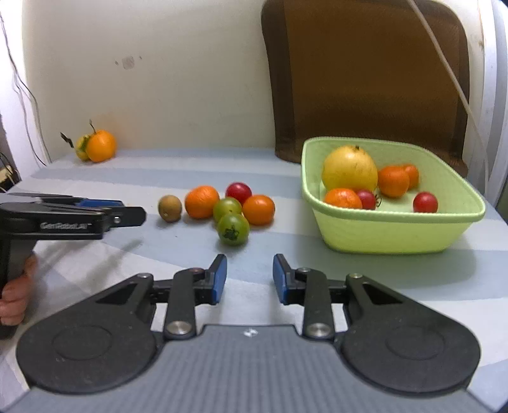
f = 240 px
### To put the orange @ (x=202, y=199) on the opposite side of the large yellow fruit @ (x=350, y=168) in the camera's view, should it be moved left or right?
right

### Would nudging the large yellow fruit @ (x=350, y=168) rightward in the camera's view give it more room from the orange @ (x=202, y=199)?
yes

